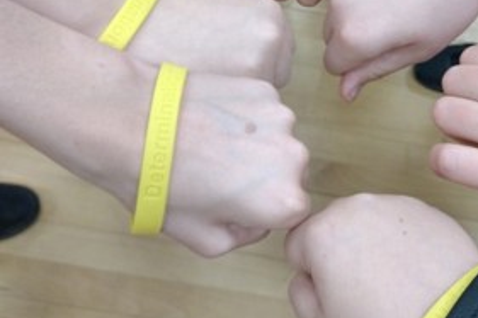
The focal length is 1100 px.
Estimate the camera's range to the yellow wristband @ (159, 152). 16in
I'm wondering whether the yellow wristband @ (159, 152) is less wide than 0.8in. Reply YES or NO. YES
